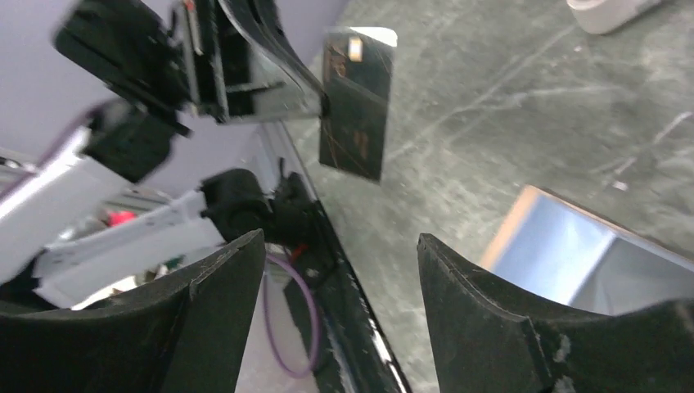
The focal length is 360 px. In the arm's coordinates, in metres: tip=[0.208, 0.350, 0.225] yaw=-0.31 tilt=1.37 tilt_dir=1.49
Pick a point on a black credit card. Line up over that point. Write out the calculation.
Black credit card: pixel (360, 47)
Spot straight below the gripper: (540, 288)
Gap right in the picture ≈ 0.000 m
Gap up in the picture ≈ 0.114 m
Picture right, in the arm's axes = (cos(yaw), sin(yaw)) = (cos(-0.31), sin(-0.31)) = (0.952, -0.305)
Picture up, in the arm's axes = (-sin(yaw), cos(yaw)) = (0.305, 0.952)
Move = gap right * picture right + gap up * picture up = 0.000 * (0.952, -0.305) + 0.114 * (0.305, 0.952) = (0.035, 0.109) m
Goal = tip + move = (0.208, 0.350) + (0.035, 0.109) = (0.243, 0.459) m
Length of the move = sqrt(0.035^2 + 0.109^2) = 0.114 m
Lined up before moving (within 0.02 m)? 0.114 >= 0.02, so no
